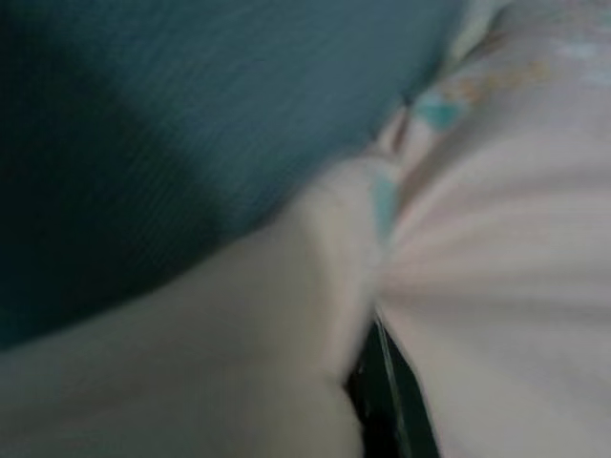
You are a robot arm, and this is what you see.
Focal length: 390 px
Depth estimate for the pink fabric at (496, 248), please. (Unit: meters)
0.106 meters
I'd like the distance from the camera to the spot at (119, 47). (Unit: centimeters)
8.5 centimeters
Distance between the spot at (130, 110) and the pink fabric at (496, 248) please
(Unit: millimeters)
99 millimeters
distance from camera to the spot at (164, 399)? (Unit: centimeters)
9.0 centimeters
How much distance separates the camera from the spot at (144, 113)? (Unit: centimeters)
8.9 centimeters
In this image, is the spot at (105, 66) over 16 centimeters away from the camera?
no
